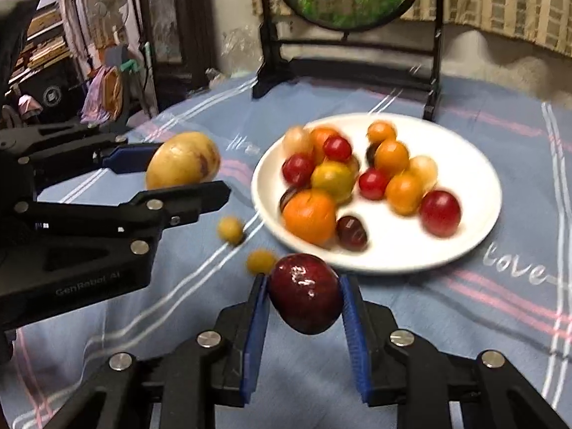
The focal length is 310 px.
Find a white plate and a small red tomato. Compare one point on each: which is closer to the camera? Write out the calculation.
White plate: pixel (400, 246), depth ~ 25.8 cm
Small red tomato: pixel (372, 183), depth ~ 29.3 cm
Depths: 25.8 < 29.3
Closer to the camera: white plate
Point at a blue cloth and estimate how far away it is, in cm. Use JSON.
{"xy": [562, 239], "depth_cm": 22.7}
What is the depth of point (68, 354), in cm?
18.2
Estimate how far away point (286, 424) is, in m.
0.156
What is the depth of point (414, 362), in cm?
6.7
